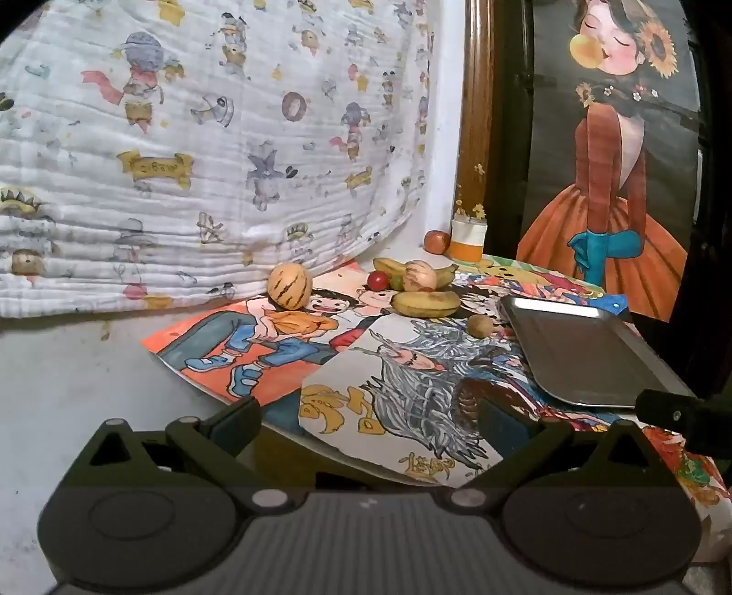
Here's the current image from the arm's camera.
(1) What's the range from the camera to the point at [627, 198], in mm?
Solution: 757 mm or so.
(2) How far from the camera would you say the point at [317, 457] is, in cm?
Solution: The camera is 18.7 cm from the point at [317, 457].
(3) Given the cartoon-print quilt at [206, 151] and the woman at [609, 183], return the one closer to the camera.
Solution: The cartoon-print quilt sits closer.
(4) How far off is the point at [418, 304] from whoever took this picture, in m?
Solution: 0.391 m, roughly.
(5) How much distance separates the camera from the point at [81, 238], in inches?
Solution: Close to 7.0 in.
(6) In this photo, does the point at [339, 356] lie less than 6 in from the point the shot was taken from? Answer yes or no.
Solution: no
